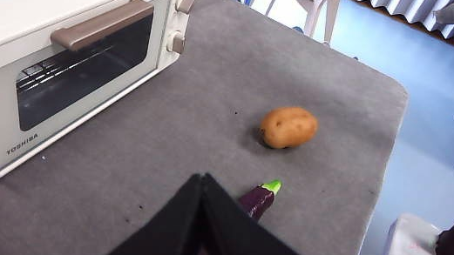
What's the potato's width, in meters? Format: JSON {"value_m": 0.06}
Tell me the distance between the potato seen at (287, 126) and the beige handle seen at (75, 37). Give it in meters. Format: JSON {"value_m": 0.34}
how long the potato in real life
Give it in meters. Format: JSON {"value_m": 0.09}
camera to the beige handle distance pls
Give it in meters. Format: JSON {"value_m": 0.40}
